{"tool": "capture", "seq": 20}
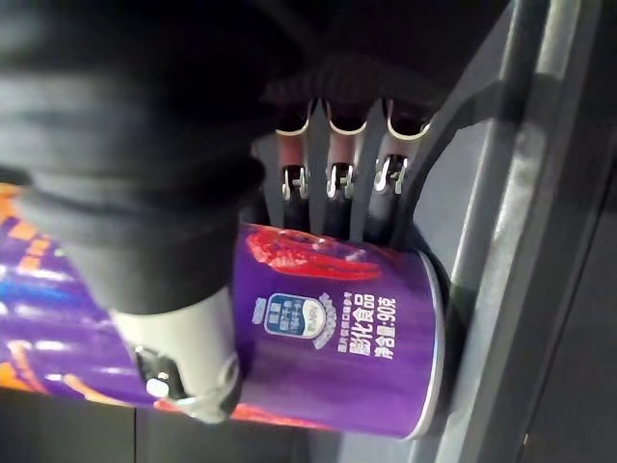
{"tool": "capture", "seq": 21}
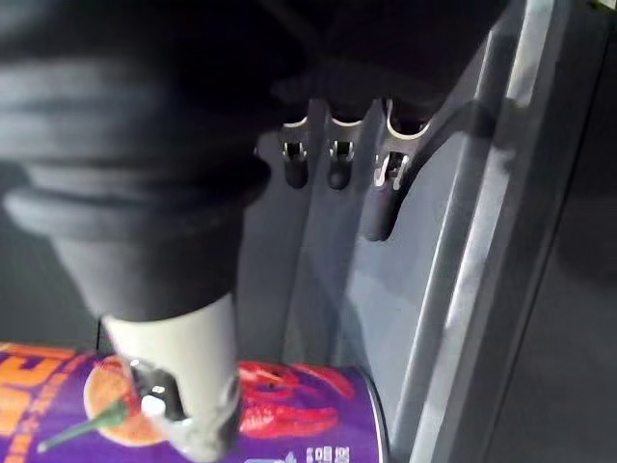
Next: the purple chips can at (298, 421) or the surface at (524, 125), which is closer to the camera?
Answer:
The surface at (524, 125)
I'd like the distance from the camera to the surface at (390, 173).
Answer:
12.2 cm
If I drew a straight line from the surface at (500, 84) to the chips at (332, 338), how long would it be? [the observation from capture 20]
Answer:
11.7 cm
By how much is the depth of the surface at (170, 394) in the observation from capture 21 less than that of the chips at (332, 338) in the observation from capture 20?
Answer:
4.2 cm
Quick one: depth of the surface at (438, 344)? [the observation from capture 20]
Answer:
12.0 cm
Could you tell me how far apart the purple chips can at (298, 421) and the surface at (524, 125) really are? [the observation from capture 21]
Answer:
13.9 cm
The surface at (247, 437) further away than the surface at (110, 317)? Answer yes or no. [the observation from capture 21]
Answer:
Yes
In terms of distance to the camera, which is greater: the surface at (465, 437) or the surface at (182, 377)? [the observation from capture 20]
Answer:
The surface at (465, 437)
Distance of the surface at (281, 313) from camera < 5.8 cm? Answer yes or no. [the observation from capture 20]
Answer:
No
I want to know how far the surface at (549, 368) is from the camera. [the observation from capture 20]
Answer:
12.1 cm
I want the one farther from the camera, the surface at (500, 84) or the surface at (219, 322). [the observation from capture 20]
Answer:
The surface at (500, 84)
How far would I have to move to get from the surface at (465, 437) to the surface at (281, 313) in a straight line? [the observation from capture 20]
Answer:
9.9 cm
